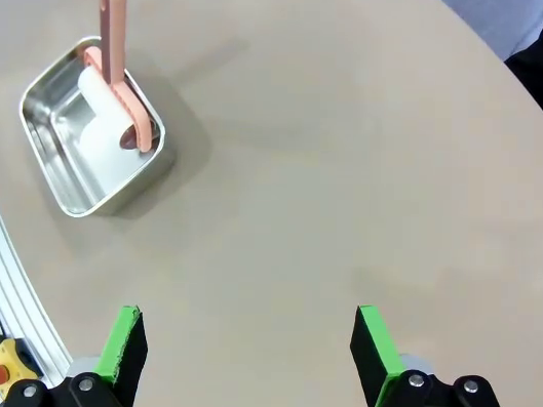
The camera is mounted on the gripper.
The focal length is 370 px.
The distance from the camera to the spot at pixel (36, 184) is 38.9 centimeters.
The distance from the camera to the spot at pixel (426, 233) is 33.9 centimeters.
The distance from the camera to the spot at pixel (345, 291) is 33.7 centimeters.
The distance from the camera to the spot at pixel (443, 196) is 34.3 centimeters.
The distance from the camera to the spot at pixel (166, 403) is 33.3 centimeters.
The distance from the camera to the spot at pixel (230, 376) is 33.3 centimeters.
